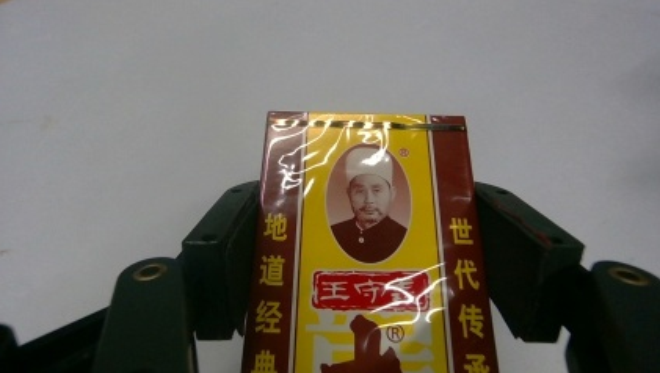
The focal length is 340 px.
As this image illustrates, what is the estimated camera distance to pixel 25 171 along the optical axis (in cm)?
16.3

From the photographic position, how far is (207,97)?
18.2cm

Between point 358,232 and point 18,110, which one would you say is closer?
point 358,232

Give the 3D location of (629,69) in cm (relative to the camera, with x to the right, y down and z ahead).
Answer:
(16.2, -6.3, 18.3)

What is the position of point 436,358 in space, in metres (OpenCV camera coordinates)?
(0.023, 0.037, 0.072)

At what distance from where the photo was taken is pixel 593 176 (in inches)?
6.03

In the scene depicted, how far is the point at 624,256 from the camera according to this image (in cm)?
13.6

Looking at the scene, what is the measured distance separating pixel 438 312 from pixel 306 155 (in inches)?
1.95

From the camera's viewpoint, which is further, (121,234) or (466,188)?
(121,234)

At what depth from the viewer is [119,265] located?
14.0 cm

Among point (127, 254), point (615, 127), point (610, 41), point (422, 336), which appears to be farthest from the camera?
point (610, 41)

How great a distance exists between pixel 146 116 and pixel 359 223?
0.480ft

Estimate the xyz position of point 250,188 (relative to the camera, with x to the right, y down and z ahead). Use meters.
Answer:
(-0.021, 0.001, 0.090)

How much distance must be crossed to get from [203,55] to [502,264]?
0.190 meters

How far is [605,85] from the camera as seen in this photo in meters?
0.178

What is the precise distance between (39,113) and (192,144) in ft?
0.292

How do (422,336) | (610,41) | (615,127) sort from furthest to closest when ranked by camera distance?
1. (610,41)
2. (615,127)
3. (422,336)

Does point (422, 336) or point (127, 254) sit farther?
point (127, 254)

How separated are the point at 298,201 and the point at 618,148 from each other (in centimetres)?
16.4

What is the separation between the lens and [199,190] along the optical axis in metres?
0.155

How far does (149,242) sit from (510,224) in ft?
0.449

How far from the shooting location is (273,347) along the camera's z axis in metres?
0.073

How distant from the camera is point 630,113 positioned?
16.9 cm
